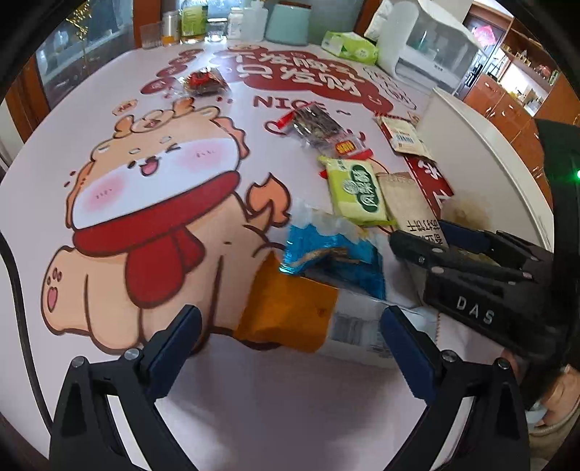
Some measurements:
Work out how much farther the spot at pixel x=134, y=84 lies from the camera than the orange-and-white packet @ x=290, y=319 does. Report lengths in inches. Return JSON.
Answer:
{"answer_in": 4.5}
Compute the depth of the spot at pixel x=389, y=407 in camera coordinates. Report lengths in inches. Return JSON.
Answer:
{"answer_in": 4.2}
i need the depth for the spot at pixel x=378, y=300
Report lengths in inches. Return JSON.
Answer:
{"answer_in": 4.7}
What's the distance to the spot at pixel x=252, y=391 from the camera position in inches? Return JSON.
Answer:
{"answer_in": 4.0}
